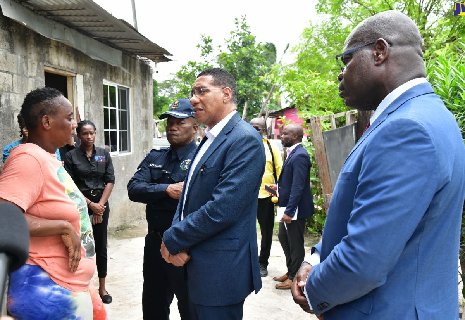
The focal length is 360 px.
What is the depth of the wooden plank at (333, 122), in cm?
595.5
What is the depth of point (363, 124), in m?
4.64
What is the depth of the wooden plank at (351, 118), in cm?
558.6
